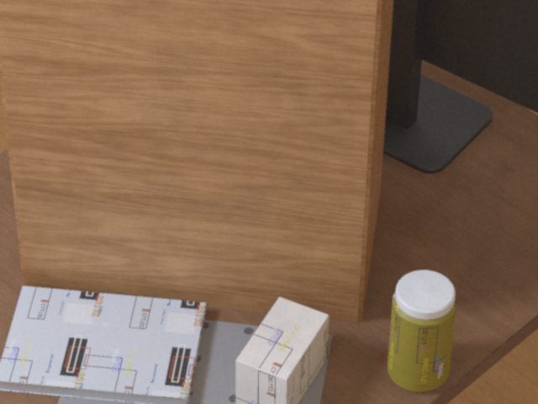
Point (158, 346) lies at a distance from the book at (102, 346) of about seven centimetres.
The monitor at (463, 50) lies at a distance from point (236, 359) of about fifty-eight centimetres.
The actual distance between the box at (282, 355) and point (349, 295) is close to sixteen centimetres.
The distance from the camera to point (236, 359) is two hundred thirty centimetres.
